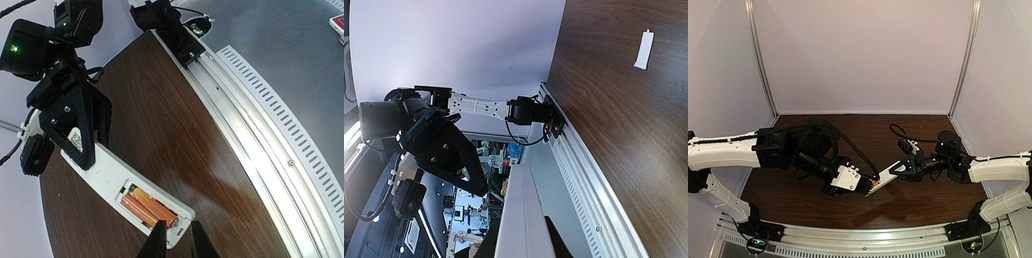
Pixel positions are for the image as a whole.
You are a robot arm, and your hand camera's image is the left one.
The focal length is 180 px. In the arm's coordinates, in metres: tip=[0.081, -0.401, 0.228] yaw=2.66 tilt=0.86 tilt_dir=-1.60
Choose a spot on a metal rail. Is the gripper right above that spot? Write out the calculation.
Metal rail: at (258, 123)
Spot straight below the gripper: (236, 204)
Gap right in the picture ≈ 0.048 m
Gap up in the picture ≈ 0.135 m
Picture right, in the arm's axes = (cos(yaw), sin(yaw)) = (cos(2.66), sin(2.66)) = (-0.886, 0.463)
Picture up, in the arm's axes = (-sin(yaw), cos(yaw)) = (-0.463, -0.886)
Move = gap right × picture right + gap up × picture up = 0.048 × (-0.886, 0.463) + 0.135 × (-0.463, -0.886) = (-0.105, -0.097) m
Goal = tip + move = (0.081, -0.401) + (-0.105, -0.097) = (-0.024, -0.498) m
Length of the move = √((-0.105)² + (-0.097)²) = 0.143 m
Lined up (within 0.02 m)? 0.143 ≥ 0.02, so no
